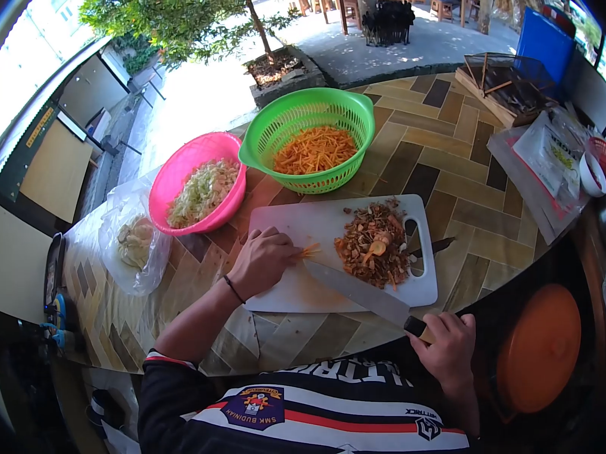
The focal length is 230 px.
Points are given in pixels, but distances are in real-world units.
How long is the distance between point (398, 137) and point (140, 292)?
2.171 feet

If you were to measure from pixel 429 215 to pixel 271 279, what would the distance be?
298mm

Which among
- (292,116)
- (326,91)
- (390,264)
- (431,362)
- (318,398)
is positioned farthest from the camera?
(292,116)

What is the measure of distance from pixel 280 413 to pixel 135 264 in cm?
45.5

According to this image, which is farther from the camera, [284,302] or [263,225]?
[263,225]

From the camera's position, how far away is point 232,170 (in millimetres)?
482

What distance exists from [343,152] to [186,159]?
0.374m

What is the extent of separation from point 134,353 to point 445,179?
31.52 inches

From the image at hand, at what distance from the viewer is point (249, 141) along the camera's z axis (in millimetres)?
385

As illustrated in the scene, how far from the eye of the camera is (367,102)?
0.357 m

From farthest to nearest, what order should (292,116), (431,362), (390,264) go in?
(292,116)
(390,264)
(431,362)

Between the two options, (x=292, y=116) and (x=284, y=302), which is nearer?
(x=284, y=302)

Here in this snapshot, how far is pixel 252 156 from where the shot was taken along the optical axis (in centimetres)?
37.3

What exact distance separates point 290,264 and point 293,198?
14.2 cm

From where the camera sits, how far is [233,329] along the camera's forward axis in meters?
0.379

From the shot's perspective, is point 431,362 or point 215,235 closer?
point 431,362

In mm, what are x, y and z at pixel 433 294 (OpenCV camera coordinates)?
(210, 110, 322)

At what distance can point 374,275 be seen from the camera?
0.355 m

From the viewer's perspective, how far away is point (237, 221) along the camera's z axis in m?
0.468

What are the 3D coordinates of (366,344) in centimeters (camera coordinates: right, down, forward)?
(10.0, 18.7, 32.6)

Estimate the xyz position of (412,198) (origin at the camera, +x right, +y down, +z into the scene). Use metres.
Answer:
(0.202, -0.051, 0.394)

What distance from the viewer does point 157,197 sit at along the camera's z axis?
0.462 m

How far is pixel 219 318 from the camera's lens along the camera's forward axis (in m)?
0.315
